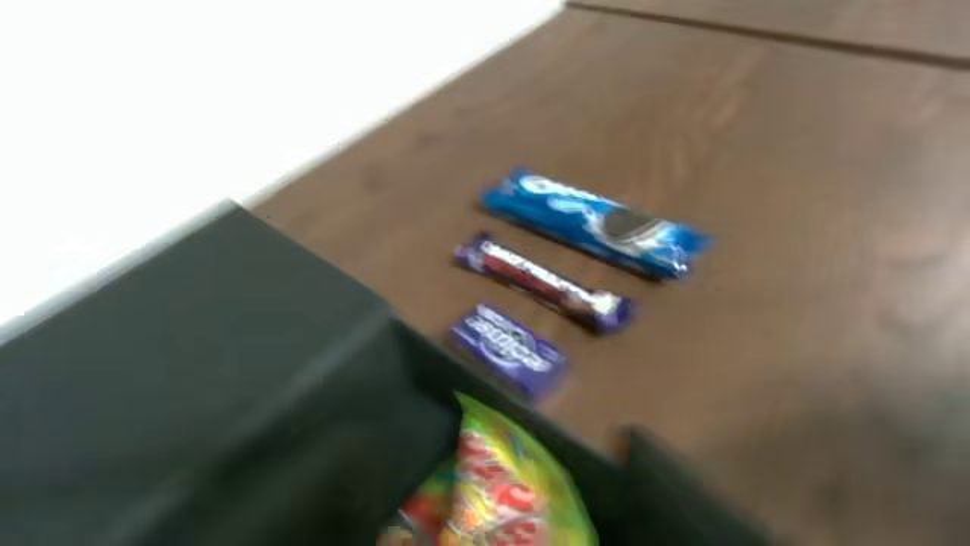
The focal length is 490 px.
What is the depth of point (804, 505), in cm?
27.0
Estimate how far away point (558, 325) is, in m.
0.368
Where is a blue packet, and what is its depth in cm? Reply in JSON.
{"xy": [652, 244], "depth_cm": 36.9}
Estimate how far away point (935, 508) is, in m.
0.265
